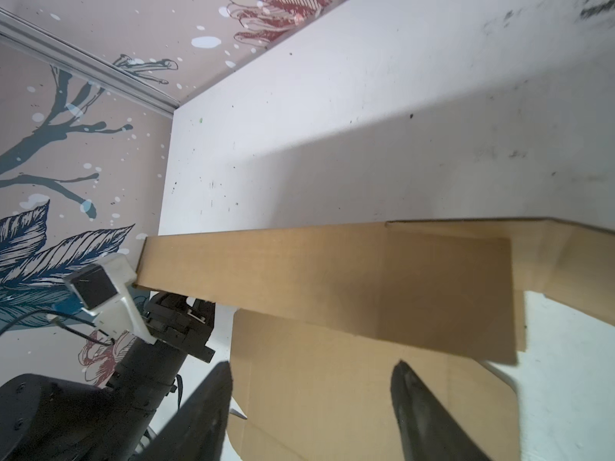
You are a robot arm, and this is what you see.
How far is the point at column 245, row 374 from me, looking through this camera? (in mm) Roughly is fine. 398 mm
Work out how far the point at column 97, row 284 is from the camera's viewpoint. (in mm) Roughly is fine. 243 mm
If I drew a straight line from the point at column 423, row 59 to the point at column 339, row 135, how long would it be? (in mm) Roughly is fine. 119 mm
What depth does the camera see the point at column 253, row 154 at? (in mm) Roughly is fine. 454 mm
Give me the range from the camera to the point at column 339, row 135. (in mm) Roughly is fine. 339 mm
Report the depth value at the point at column 489, row 73. (in mm) Roughly is fine. 237 mm
Which is closer to the camera if you compare the point at column 423, row 59 and the point at column 586, row 173? the point at column 586, row 173
How distant is the point at column 245, row 374 from the point at column 489, row 73? (in mm) Roughly is fine. 461 mm
